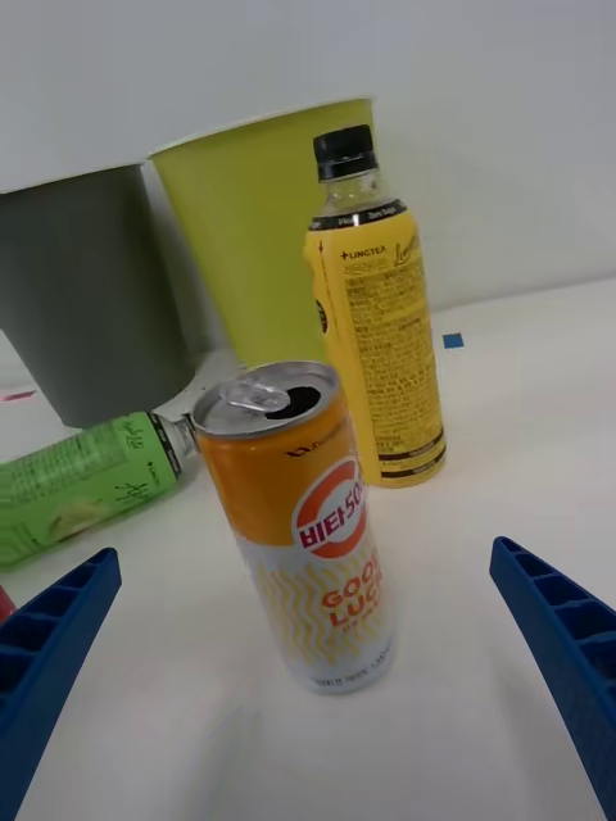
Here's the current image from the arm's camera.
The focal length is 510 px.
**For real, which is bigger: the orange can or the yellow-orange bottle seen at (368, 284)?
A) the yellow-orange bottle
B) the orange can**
A

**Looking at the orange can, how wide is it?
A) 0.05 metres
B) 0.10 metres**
A

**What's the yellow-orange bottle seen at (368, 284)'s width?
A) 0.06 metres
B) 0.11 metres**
A

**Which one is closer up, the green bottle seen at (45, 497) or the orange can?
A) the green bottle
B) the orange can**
B

